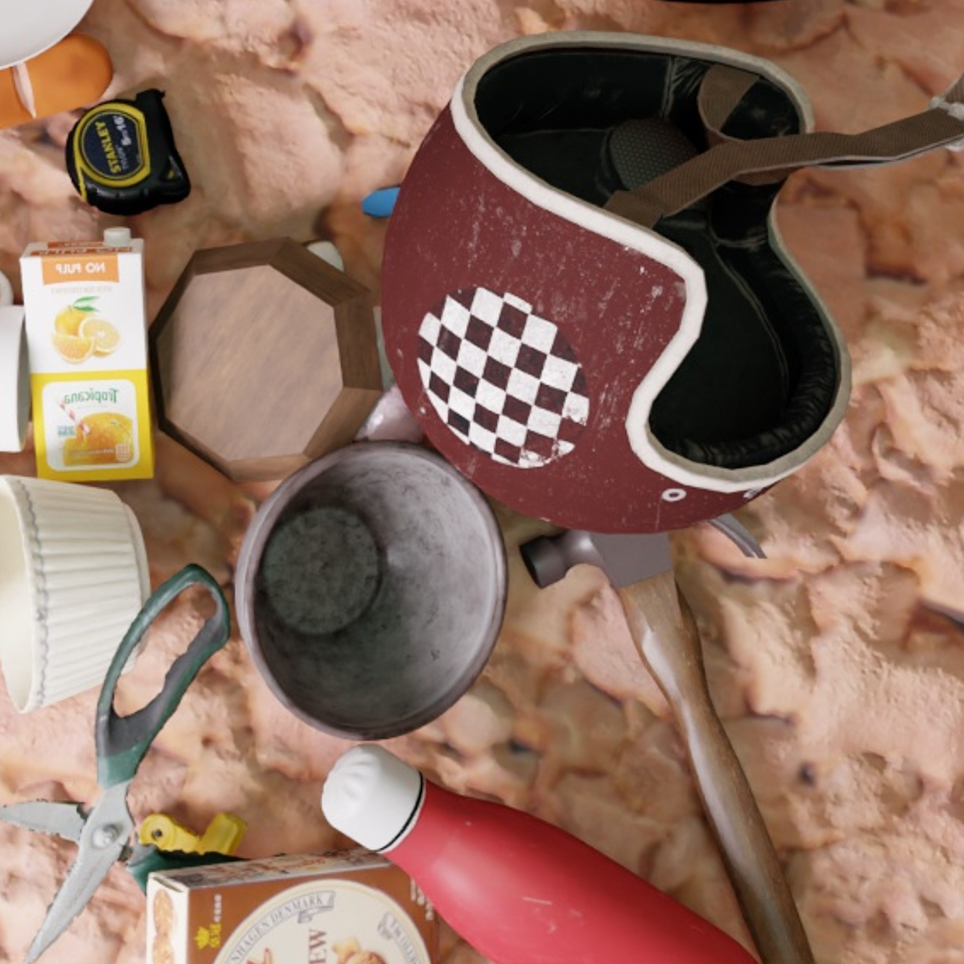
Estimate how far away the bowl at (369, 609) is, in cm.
77.9
